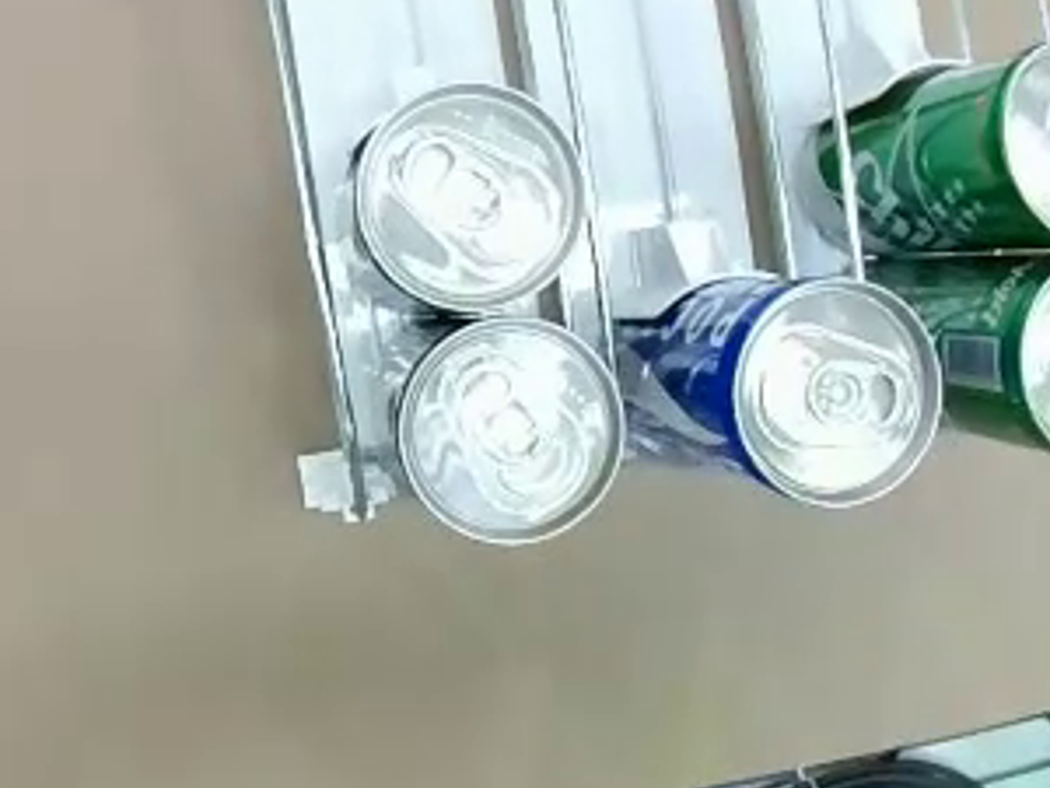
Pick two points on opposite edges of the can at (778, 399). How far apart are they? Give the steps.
Actual span ~ 4.6 cm
Opposite edges: (774, 489), (784, 283)
Span in the image = sqrt((784 - 774)**2 + (489 - 283)**2) = 206 px
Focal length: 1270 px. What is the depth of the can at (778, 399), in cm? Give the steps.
Distance = focal length * actual span / span in the image = 1270 * 4.6 / 206 = 28.4 cm
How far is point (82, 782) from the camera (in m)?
0.423
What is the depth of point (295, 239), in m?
0.390
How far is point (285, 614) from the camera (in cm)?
41.6
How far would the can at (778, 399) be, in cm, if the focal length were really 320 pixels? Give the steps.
Distance = focal length * actual span / span in the image = 320 * 4.6 / 206 = 7.1 cm
